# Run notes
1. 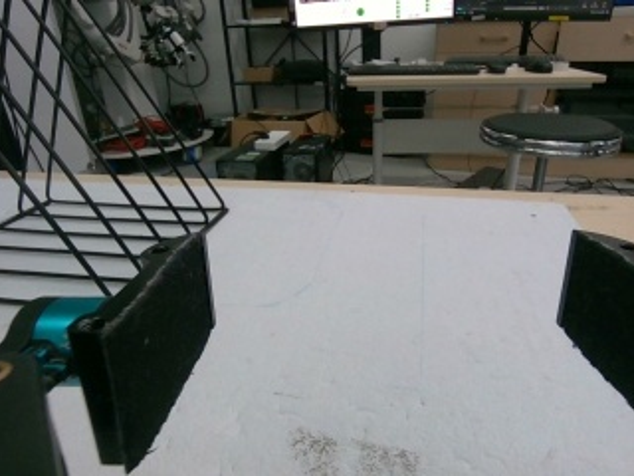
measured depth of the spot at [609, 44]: 1.96 m.
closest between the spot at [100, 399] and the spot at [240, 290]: The spot at [100, 399].
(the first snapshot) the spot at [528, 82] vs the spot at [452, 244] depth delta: 0.95 m.
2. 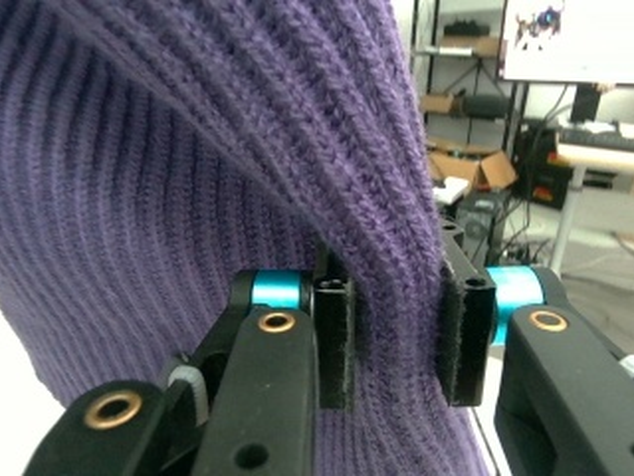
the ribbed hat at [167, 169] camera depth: 0.10 m.
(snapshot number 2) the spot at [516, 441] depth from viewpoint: 0.07 m.
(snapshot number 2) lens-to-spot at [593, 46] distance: 1.28 m.
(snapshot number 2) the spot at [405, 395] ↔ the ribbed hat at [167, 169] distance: 0.07 m.
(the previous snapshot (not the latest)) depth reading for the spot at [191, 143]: 2.91 m.
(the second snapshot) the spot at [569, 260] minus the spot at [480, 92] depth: -0.97 m.
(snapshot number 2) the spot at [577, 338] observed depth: 0.06 m.
